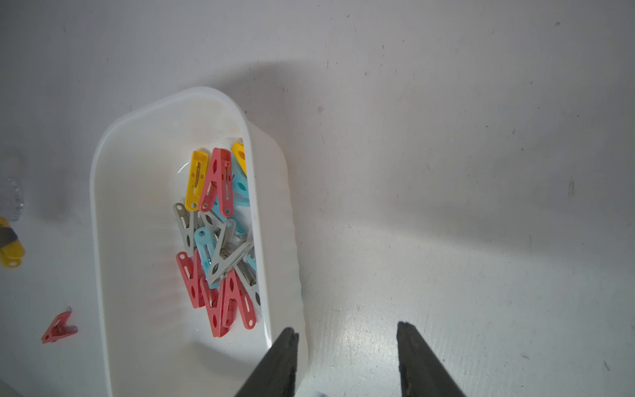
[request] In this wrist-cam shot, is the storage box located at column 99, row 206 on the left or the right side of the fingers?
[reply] left
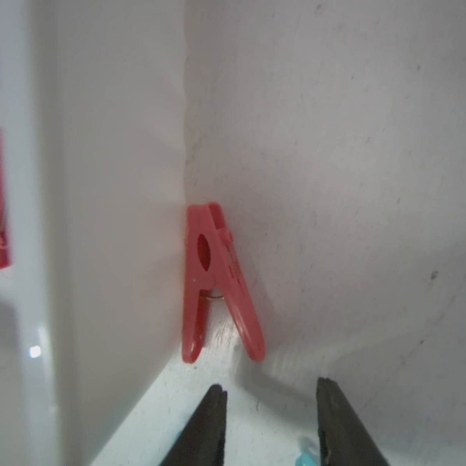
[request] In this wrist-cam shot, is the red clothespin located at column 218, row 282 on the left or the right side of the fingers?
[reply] left
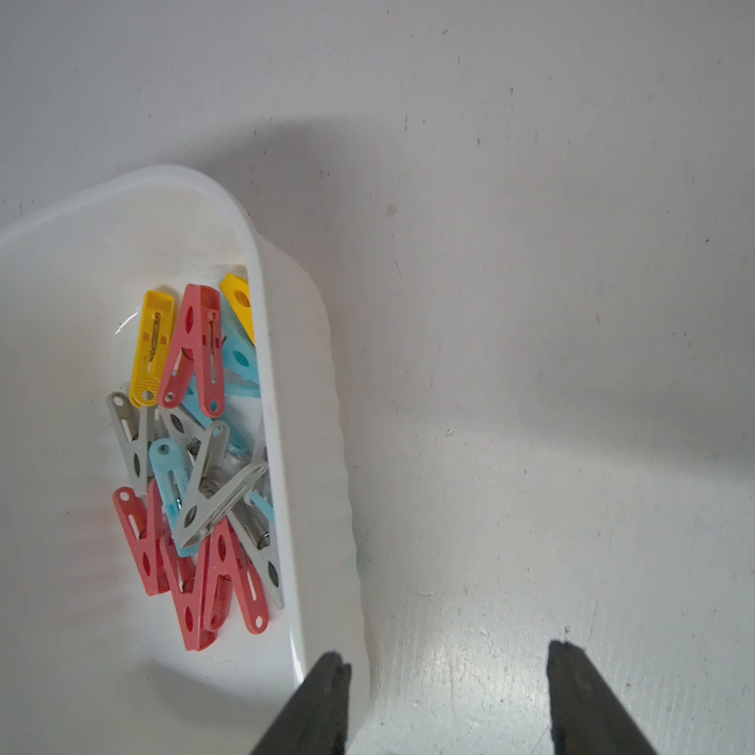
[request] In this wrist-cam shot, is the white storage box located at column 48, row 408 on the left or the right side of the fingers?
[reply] left
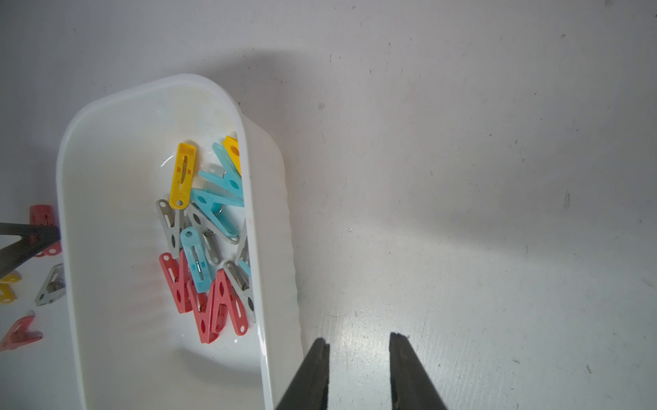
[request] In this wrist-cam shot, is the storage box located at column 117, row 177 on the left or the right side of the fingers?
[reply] left
